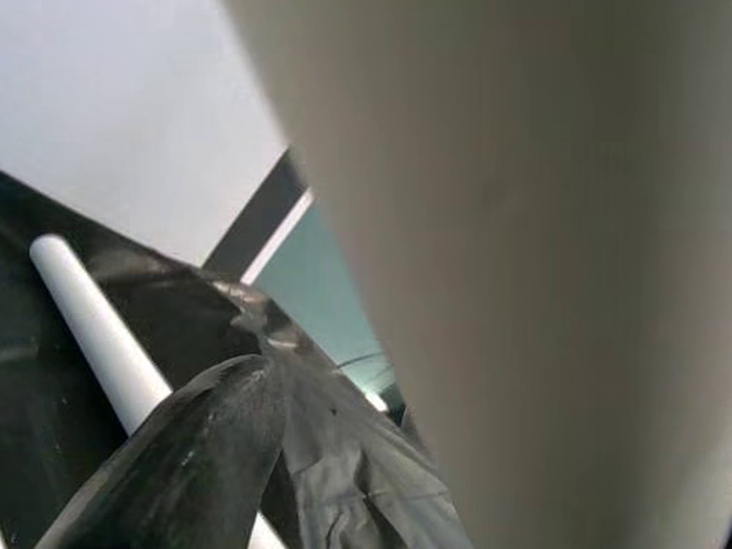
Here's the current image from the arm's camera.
The range from the camera to the spot at [687, 541] is 6.6 cm.
The range from the camera to the spot at [680, 28] is 6.7 cm.
The range from the camera to the spot at [594, 94] is 7.0 cm.
